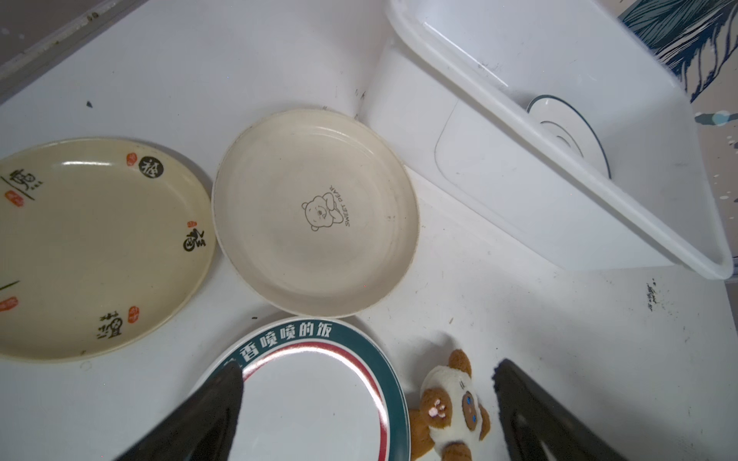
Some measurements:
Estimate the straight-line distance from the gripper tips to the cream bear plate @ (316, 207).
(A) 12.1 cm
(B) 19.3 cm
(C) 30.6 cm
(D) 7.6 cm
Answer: B
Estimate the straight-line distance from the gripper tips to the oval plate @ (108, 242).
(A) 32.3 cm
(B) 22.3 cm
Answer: B
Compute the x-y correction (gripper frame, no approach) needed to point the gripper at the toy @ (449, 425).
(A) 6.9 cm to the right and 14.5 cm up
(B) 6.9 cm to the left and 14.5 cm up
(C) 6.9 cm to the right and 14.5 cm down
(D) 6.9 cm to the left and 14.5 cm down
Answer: C
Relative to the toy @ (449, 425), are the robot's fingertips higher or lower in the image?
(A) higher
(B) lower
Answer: A
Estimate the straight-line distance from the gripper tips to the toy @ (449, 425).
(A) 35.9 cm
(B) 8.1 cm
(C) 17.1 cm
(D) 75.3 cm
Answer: C
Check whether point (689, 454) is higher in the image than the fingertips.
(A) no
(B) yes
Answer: A
